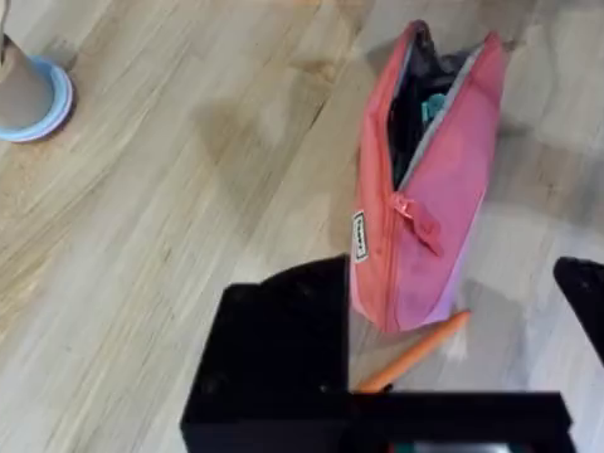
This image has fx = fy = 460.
> How long is the bag from one end to the other in metres? A rough figure will do. Just the number.
0.22
> What depth would a depth sensor at the camera report for the bag in metres? A rough figure will do. Just the number.
0.32
